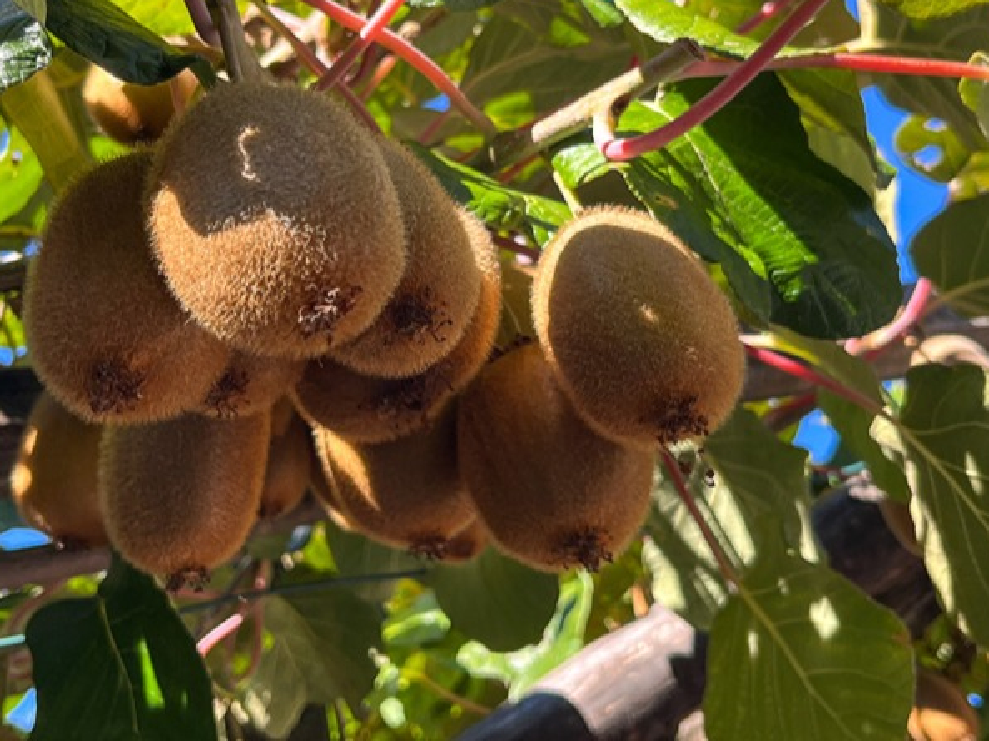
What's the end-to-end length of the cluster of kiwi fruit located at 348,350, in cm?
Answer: 15.3
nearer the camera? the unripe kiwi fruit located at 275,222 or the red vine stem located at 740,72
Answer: unripe kiwi fruit
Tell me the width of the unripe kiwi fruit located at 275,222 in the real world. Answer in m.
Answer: 0.053
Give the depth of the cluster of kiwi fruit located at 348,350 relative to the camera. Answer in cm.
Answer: 40.7
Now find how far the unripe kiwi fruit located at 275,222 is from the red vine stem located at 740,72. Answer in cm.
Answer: 13.2
